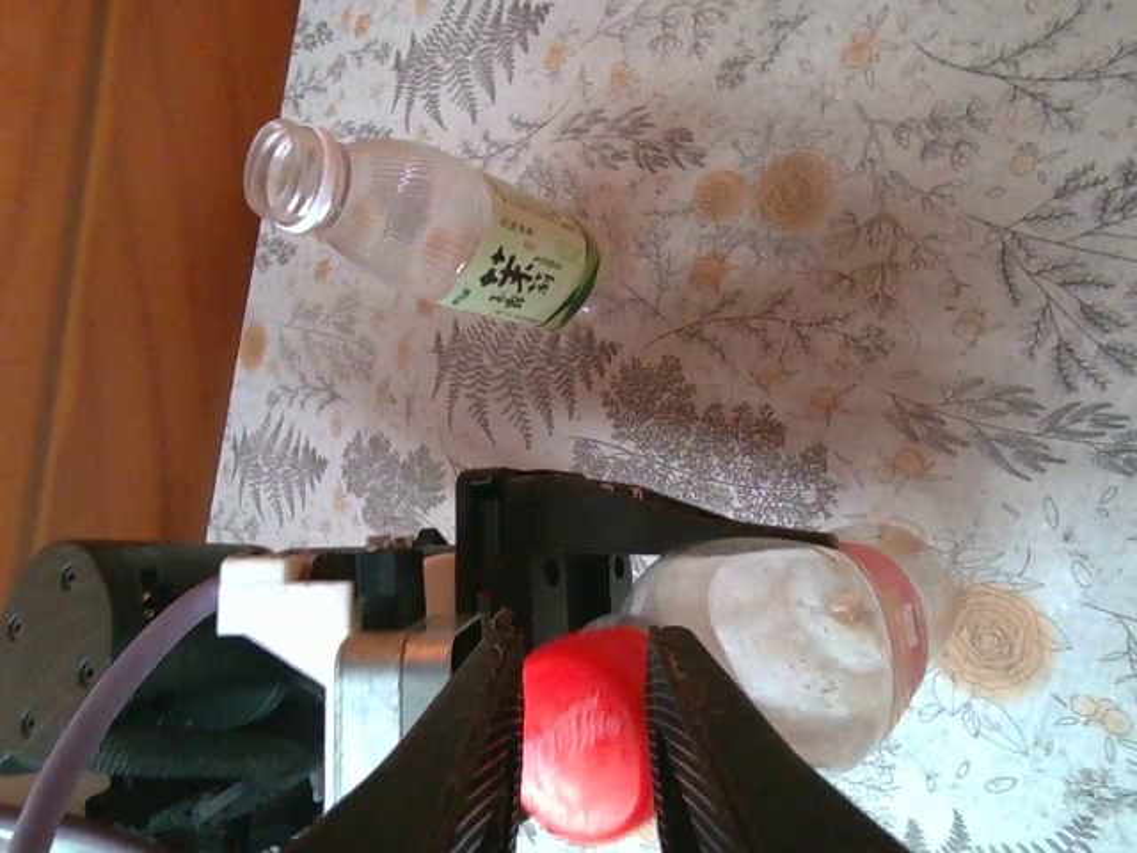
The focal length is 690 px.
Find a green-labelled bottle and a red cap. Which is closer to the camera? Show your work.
Green-labelled bottle: pixel (427, 231), depth ≈ 28.8 cm
Red cap: pixel (578, 756), depth ≈ 10.5 cm
Depths: 10.5 < 28.8
Closer: red cap
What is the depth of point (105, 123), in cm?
58.6
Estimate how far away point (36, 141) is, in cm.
55.4
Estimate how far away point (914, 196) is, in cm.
30.5
